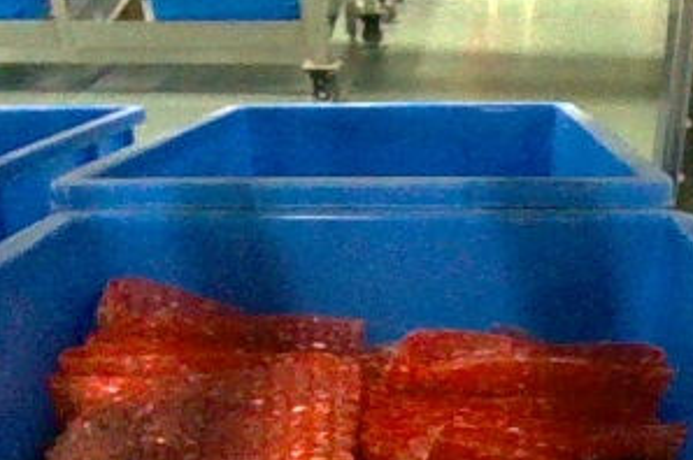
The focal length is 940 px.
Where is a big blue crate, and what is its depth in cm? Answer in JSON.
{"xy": [254, 156], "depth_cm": 93.5}
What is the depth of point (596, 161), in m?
0.687
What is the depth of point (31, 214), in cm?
69.5
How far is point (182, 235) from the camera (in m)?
0.502
